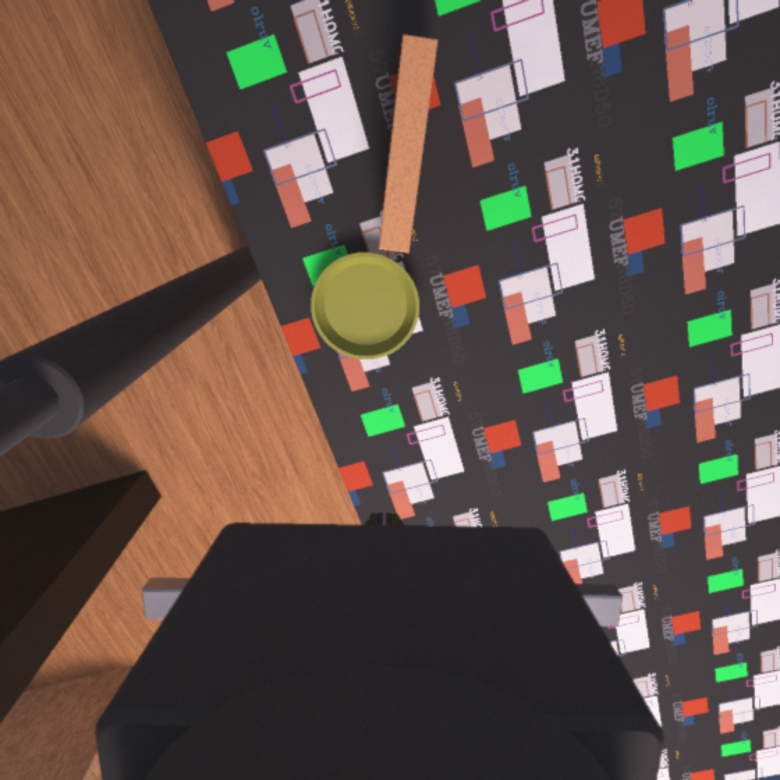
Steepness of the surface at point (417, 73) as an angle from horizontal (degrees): 0 deg
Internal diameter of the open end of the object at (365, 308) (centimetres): 9 cm
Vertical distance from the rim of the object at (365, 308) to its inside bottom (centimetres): 1 cm
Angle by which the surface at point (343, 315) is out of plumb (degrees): 90 deg
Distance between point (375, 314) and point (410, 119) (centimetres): 17 cm
